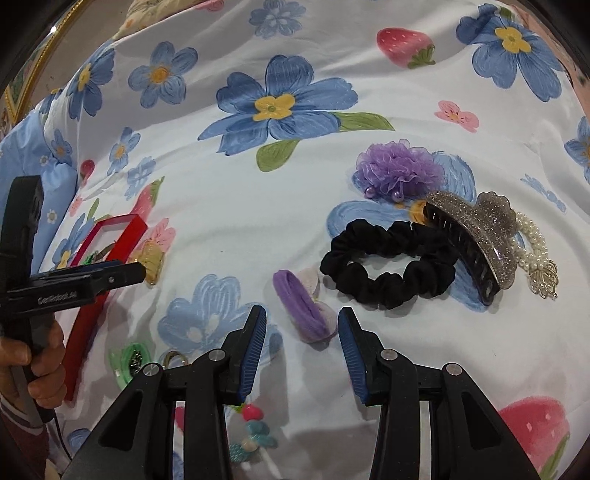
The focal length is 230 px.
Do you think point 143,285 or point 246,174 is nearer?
point 143,285

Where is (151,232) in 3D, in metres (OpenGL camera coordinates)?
(-0.194, 0.028, -0.252)

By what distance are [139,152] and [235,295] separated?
47.7 cm

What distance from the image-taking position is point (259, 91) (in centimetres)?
34.9

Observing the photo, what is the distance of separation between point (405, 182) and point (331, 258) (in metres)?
0.096

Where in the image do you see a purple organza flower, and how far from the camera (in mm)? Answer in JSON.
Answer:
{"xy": [398, 166], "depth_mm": 169}

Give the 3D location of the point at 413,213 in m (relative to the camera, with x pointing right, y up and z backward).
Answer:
(0.095, 0.034, -0.171)

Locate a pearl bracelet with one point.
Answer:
[531,236]

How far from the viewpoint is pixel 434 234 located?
0.130m

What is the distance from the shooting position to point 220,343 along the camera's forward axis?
0.145 metres

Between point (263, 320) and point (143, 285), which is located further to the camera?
point (143, 285)

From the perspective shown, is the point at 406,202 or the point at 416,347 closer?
the point at 416,347

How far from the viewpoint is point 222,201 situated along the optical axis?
0.761ft

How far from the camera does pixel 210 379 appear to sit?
64 millimetres

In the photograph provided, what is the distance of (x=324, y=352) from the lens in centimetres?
12.6

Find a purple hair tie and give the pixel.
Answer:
(306, 303)

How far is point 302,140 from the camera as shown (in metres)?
0.260

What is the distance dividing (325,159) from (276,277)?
154 millimetres

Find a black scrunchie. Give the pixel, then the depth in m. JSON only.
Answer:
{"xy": [387, 266], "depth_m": 0.137}

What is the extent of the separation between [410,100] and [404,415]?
0.397 meters

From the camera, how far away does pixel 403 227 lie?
0.450ft
